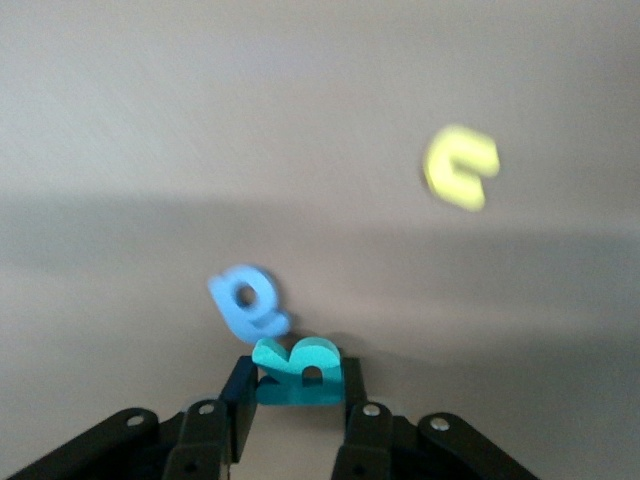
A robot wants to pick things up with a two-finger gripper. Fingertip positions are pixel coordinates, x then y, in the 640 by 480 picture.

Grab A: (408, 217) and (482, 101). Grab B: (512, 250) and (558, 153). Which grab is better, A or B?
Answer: A

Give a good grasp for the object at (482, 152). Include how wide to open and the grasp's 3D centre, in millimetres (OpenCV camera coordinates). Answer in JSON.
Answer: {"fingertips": [[383, 207], [531, 120]], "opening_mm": 67, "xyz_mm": [53, -32, 153]}

